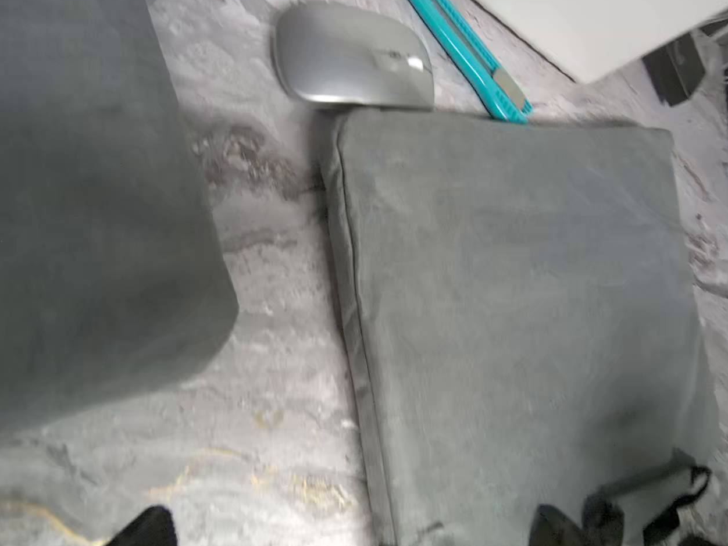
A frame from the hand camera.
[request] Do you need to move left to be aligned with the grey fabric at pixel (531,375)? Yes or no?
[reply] no
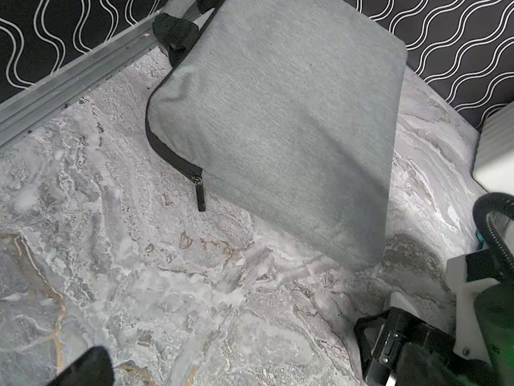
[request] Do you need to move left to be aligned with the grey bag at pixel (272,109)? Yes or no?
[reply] no
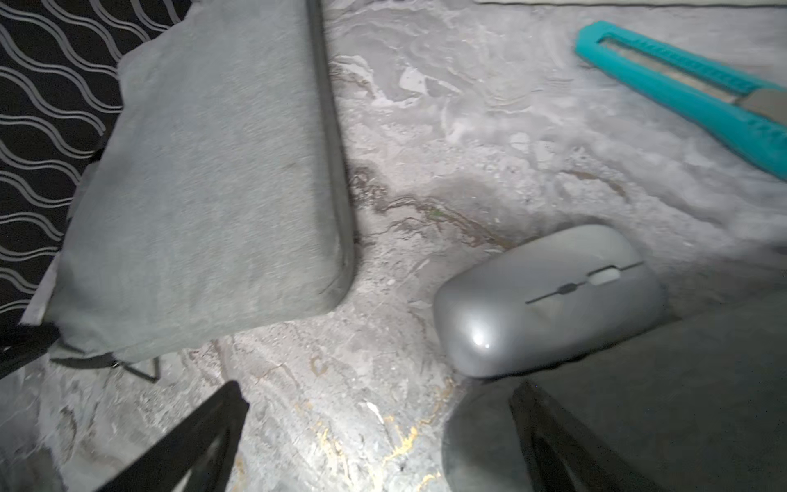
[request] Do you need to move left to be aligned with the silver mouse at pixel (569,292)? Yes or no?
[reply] no
